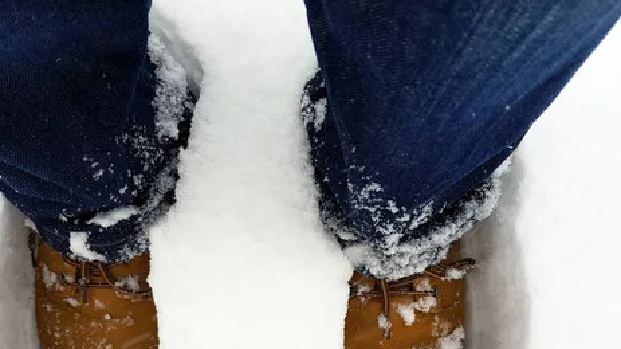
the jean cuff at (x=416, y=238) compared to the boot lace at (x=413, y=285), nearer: The jean cuff.
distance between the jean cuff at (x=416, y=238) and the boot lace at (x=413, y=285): 4.6 inches.
